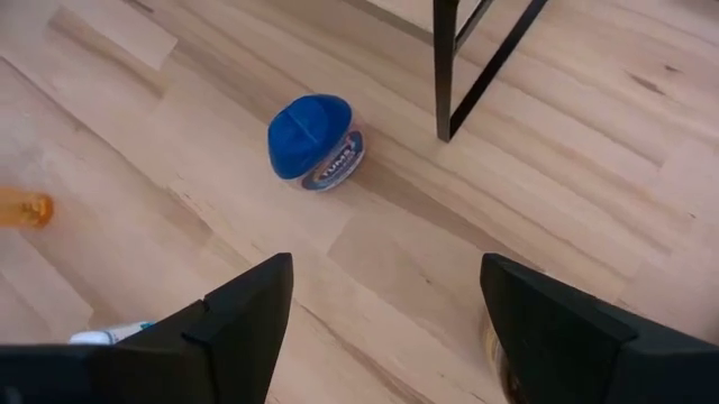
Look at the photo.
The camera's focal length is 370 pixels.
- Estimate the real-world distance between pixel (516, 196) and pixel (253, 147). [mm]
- About 240 mm apart.
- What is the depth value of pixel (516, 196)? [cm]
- Roughly 29.3 cm.
